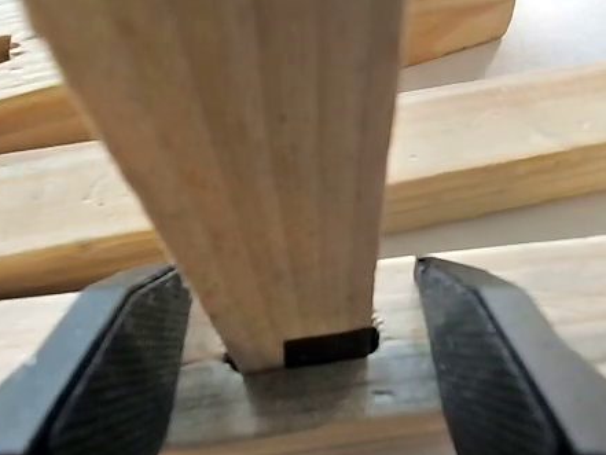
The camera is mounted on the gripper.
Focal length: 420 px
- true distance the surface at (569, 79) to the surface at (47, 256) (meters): 0.160
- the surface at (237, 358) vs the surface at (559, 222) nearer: surface at (237, 358)
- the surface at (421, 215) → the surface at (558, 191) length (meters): 0.045
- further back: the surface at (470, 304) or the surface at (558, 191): surface at (558, 191)
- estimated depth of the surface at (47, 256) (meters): 0.111
